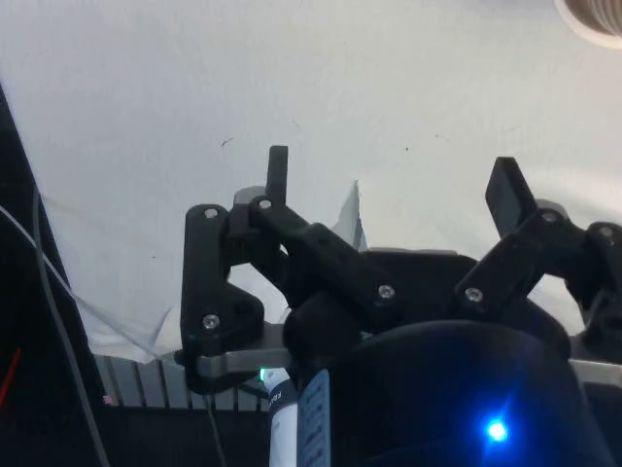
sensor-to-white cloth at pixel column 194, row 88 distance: 60.0cm.
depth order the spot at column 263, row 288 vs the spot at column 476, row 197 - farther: The spot at column 263, row 288.
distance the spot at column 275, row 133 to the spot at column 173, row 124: 10.8cm.
